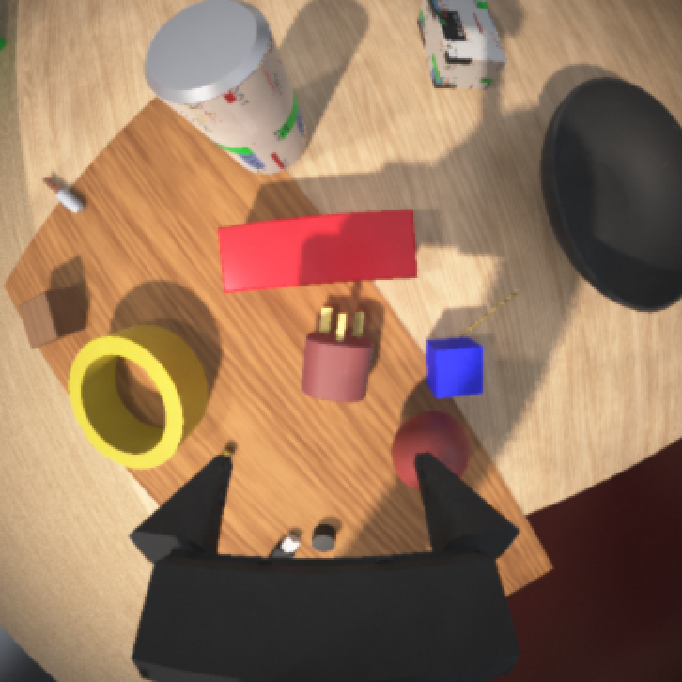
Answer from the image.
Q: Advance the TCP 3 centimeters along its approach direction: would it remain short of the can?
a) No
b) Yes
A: b
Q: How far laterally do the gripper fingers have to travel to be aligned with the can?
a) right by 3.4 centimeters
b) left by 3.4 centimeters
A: b
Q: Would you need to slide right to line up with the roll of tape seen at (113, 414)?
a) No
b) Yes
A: a
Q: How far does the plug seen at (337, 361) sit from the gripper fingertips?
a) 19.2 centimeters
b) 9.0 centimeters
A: b
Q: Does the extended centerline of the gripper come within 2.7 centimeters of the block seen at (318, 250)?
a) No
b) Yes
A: a
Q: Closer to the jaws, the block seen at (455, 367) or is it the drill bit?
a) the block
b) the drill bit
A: a
